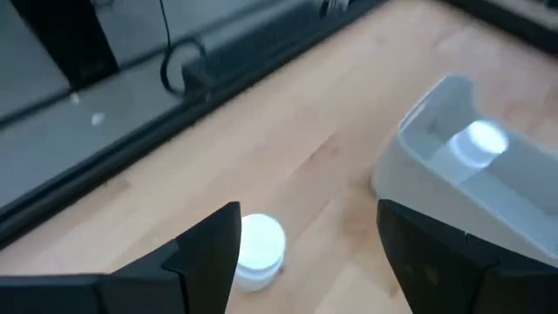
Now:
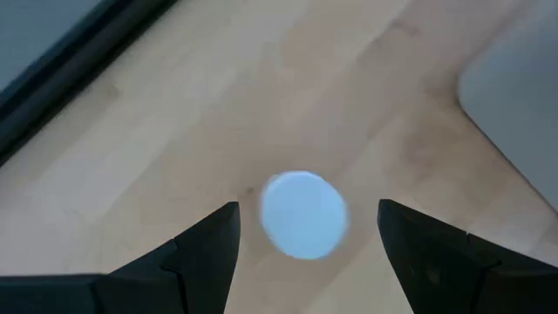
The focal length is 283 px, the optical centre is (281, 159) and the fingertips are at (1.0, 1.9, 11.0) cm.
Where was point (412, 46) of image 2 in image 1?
[336, 160]
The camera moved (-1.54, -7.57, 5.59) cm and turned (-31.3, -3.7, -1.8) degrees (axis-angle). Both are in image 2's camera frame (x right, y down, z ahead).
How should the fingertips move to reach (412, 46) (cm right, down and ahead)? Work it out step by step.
Match in image 1: (336, 160)
Lens distortion: small
With the camera's turn undone = (336, 160) rotated by (31.3, 3.7, 1.8) degrees = (369, -11)
Parallax in y = -11 − 46 = -57 px
Pixels from centre = -11 − 159 = -170 px
Depth = (focal length × move down − pixels from centre × move ahead) / parallax = (283 × (-7.57) − (-170) × 5.59) / (-57) = (-2142.31 − (-950.3)) / (-57) = -1192.01 / (-57) = 20.9 cm
Right of the camera = (x − centre x) × depth / focal length = (412 − 281) × 20.9 / 283 = 9.7 cm
Down from the camera = (y − centre y) × depth / focal length = (46 − 159) × 20.9 / 283 = -8.3 cm
From the fingertips = (right, down, depth) − fingertips = (9.7, -8.3, 20.9) − (1.0, 1.9, 11.0) = (8.7, -10.2, 9.9) cm
If I closed now, would that point be between the fingertips? no
